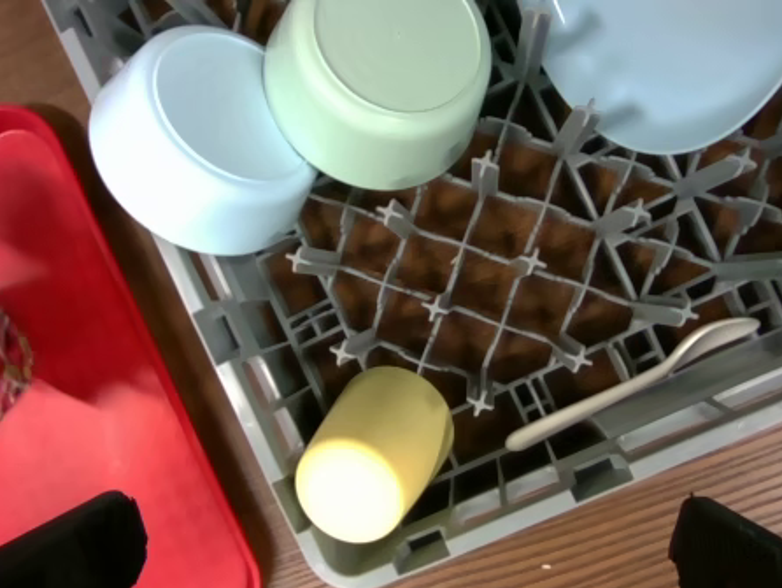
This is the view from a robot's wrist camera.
(1) I'm wondering whether the yellow cup at pixel (377, 450) is less wide than 3 centimeters. (Y/N)
Solution: N
(2) From end to end, how long is the yellow cup at pixel (377, 450)?
Solution: 9.8 centimeters
(3) how far away is the yellow cup at pixel (377, 450) from the camera in this shot
Solution: 27.0 centimeters
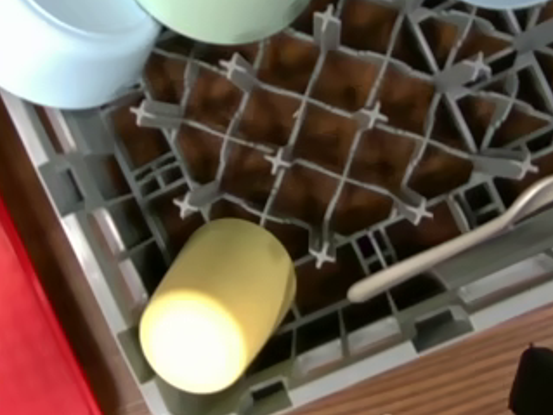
(4) how far away is the yellow cup at pixel (221, 301) from the camera in this shot
Solution: 27.0 centimeters
